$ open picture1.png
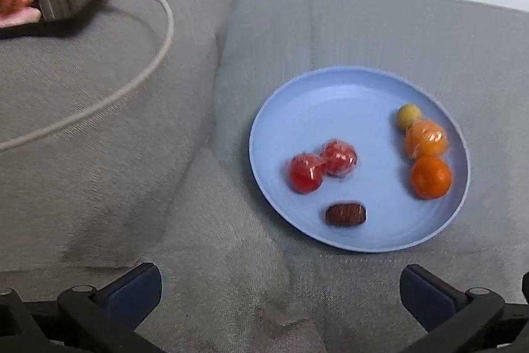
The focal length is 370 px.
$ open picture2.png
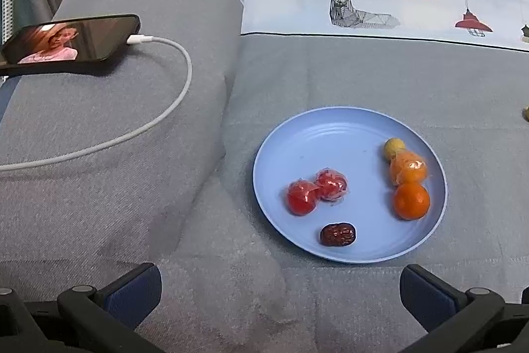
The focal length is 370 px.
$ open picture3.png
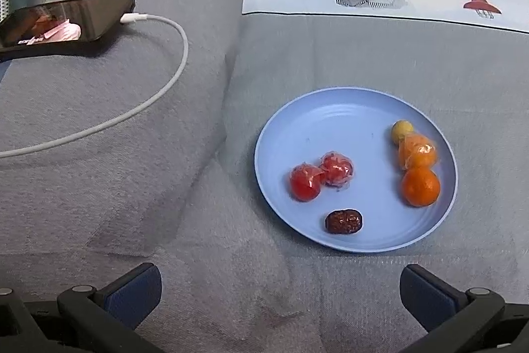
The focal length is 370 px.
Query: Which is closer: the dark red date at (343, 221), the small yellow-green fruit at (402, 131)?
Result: The dark red date
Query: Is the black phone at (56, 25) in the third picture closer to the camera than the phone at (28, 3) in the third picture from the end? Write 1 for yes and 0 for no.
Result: 0
